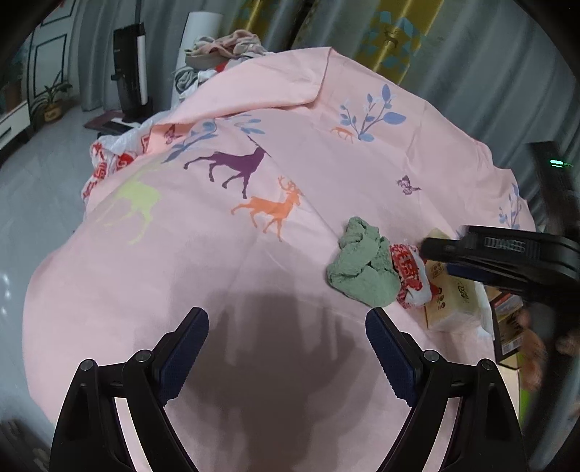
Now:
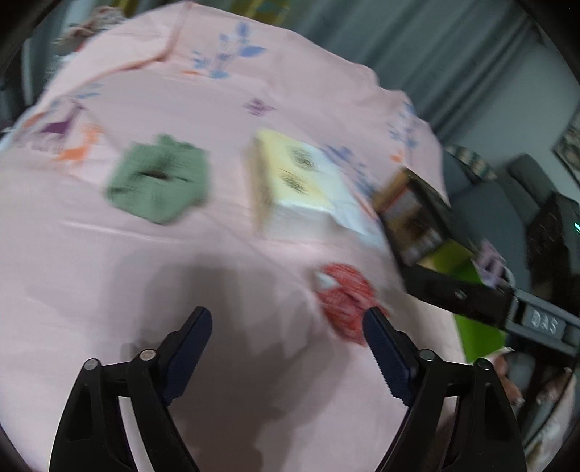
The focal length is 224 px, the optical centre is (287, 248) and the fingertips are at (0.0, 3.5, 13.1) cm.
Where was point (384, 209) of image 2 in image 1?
[495, 303]
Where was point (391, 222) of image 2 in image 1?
[498, 314]
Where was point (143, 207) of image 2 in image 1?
[361, 293]
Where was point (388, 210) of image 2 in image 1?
[497, 303]
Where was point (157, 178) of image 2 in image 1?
[372, 268]
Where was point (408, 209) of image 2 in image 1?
[513, 306]
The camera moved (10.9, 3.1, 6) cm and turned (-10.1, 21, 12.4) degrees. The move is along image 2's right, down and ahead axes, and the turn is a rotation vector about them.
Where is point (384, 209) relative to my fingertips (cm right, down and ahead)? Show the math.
In image 1: (495, 303)
Lens distortion: too large to triangulate
Depth ≈ 32.7 cm
Right of the camera ≈ 15.4 cm
Down from the camera ≈ -6.1 cm
From the fingertips = (right, down, depth) − fingertips = (15.4, -6.1, 32.7) − (0.0, 3.5, 13.1) = (15.4, -9.6, 19.6) cm
Between the fingers? no
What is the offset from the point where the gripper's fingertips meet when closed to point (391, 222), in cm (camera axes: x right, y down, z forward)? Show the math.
In image 1: (498, 314)
Lens distortion: too large to triangulate
Depth ≈ 31.0 cm
Right of the camera ≈ 15.7 cm
Down from the camera ≈ -4.0 cm
From the fingertips = (right, down, depth) − fingertips = (15.7, -4.0, 31.0) − (0.0, 3.5, 13.1) = (15.7, -7.5, 17.9) cm
Between the fingers? no
